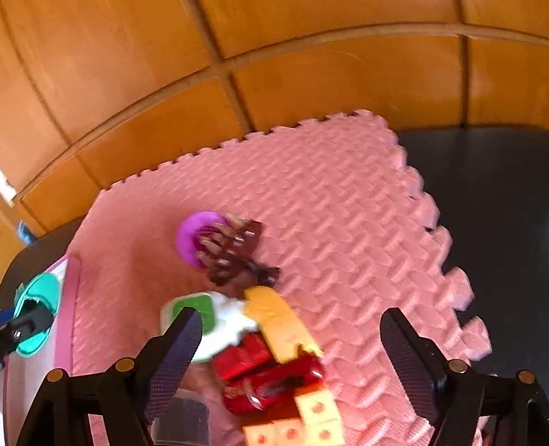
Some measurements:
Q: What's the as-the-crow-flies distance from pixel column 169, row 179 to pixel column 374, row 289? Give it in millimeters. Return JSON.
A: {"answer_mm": 362}
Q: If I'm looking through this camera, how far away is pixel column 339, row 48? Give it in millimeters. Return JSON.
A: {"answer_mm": 327}
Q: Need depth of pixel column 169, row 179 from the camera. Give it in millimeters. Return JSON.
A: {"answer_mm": 424}
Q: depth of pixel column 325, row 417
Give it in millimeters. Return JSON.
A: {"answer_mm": 122}
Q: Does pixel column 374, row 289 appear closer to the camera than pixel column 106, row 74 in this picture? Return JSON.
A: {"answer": true}
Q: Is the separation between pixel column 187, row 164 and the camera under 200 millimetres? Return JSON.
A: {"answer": false}
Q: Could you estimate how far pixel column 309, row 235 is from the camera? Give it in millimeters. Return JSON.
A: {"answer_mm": 256}
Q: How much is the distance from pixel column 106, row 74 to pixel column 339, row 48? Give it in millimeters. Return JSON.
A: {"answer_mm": 387}
